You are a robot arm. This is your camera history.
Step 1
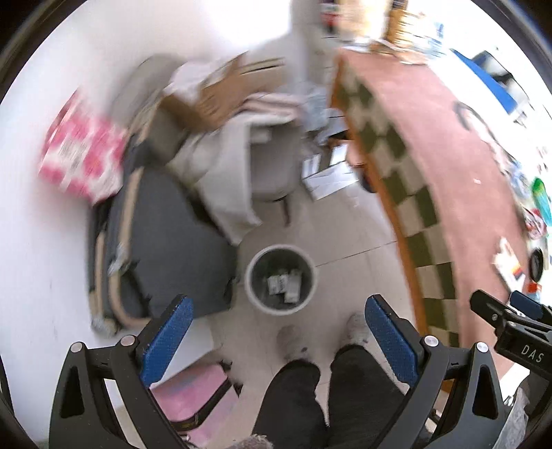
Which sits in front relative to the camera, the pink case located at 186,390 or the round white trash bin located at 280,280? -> pink case
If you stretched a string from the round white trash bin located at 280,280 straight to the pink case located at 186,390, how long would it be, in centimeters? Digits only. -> 56.2
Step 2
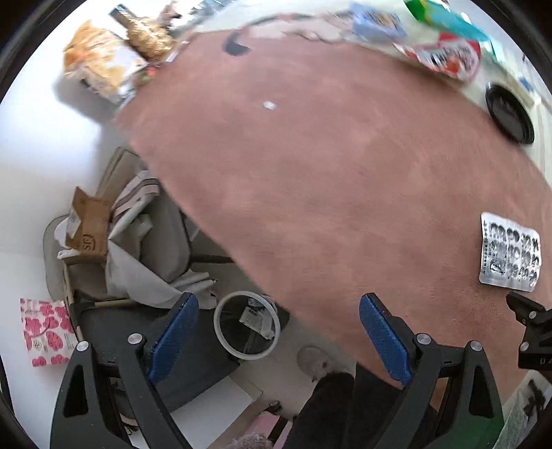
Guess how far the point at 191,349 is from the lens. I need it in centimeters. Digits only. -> 69.9
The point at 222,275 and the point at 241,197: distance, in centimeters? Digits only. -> 88.2
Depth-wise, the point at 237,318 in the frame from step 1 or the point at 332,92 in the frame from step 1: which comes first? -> point at 332,92 in the frame from step 1
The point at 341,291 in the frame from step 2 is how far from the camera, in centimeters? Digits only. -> 16.1
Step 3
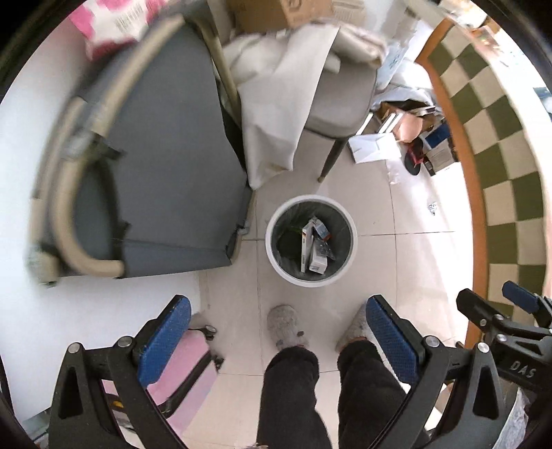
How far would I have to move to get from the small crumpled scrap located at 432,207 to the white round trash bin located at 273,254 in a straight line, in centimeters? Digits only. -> 82.3
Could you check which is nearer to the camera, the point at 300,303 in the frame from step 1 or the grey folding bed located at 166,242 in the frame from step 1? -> grey folding bed located at 166,242 in the frame from step 1
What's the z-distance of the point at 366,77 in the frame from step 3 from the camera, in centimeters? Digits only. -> 43.4
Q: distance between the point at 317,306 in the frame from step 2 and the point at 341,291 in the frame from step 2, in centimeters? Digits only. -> 2.3
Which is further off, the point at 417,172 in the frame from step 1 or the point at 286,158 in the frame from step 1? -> point at 286,158 in the frame from step 1
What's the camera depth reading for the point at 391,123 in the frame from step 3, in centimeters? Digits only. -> 77.9
